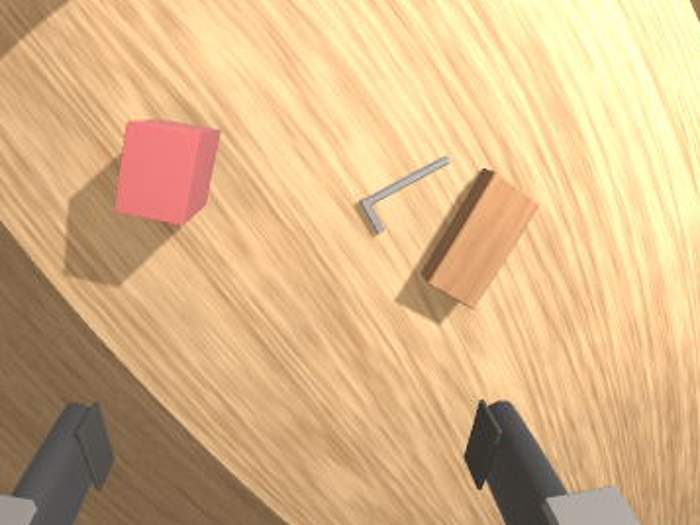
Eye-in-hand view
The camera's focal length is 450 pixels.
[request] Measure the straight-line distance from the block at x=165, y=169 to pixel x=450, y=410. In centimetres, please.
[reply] 30.3 cm
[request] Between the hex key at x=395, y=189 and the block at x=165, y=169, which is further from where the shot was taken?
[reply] the hex key
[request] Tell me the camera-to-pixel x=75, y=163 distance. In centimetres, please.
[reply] 28.7 cm
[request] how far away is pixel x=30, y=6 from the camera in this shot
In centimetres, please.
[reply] 24.4 cm
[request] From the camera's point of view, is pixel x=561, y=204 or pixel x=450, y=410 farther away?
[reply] pixel x=450, y=410
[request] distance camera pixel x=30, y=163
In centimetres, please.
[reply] 28.1 cm
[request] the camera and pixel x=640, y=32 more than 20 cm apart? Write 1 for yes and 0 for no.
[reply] 1
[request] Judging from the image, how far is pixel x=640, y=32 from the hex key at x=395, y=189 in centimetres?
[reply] 25.6 cm
